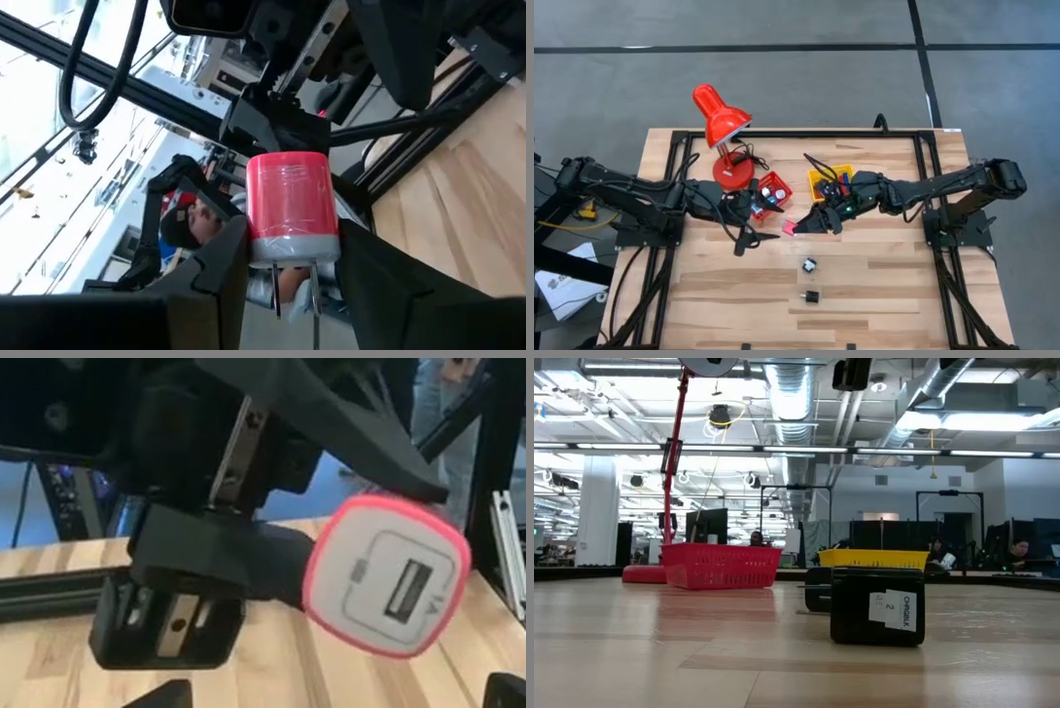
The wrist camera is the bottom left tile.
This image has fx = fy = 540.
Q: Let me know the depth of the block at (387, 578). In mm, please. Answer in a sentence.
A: The block at (387, 578) is at a depth of 100 millimeters.
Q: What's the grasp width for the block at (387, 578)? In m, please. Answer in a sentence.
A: The real-world width of the block at (387, 578) is close to 0.029 meters.
